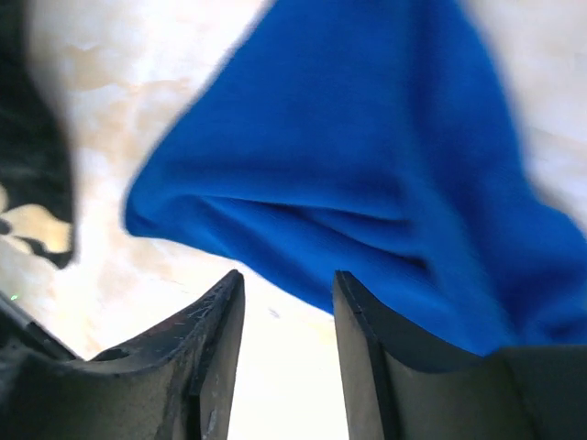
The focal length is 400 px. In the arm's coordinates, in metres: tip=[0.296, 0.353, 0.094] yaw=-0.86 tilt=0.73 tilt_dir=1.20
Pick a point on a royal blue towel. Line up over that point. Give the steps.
Royal blue towel: pixel (337, 164)
Where the gripper would land: (341, 234)
Error right in the image ~ -0.003 m
Error up in the image ~ 0.036 m
Image right, in the arm's axes = (cos(yaw), sin(yaw)) = (cos(-0.86), sin(-0.86)) = (0.652, -0.758)
Image up, in the arm's axes = (-sin(yaw), cos(yaw)) = (0.758, 0.652)
Move = error right * image right + error up * image up = -0.003 * (0.652, -0.758) + 0.036 * (0.758, 0.652) = (0.025, 0.026) m
New position = tip + move = (0.296, 0.353) + (0.025, 0.026) = (0.321, 0.379) m
Length of the move = sqrt(0.025**2 + 0.026**2) = 0.036 m
Lined up before the move (within 0.02 m)? 0.036 >= 0.02, so no
